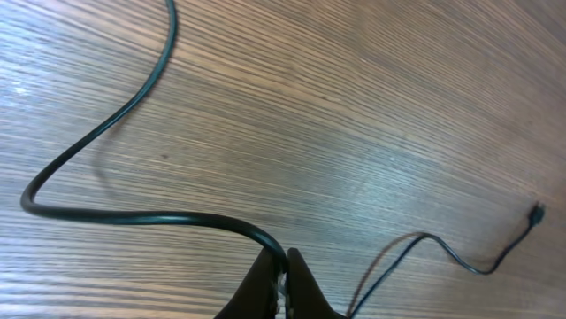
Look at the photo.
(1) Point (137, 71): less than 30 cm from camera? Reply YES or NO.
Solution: YES.
